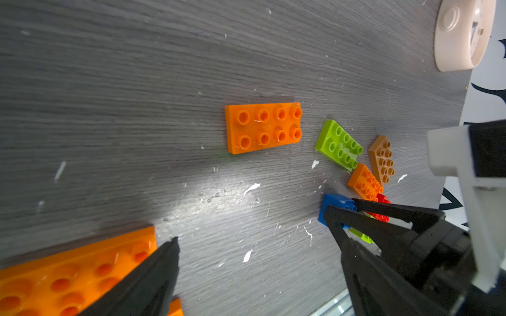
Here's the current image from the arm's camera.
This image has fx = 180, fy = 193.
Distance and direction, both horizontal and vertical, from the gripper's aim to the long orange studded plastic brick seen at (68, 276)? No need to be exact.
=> left: 9 cm; down: 0 cm
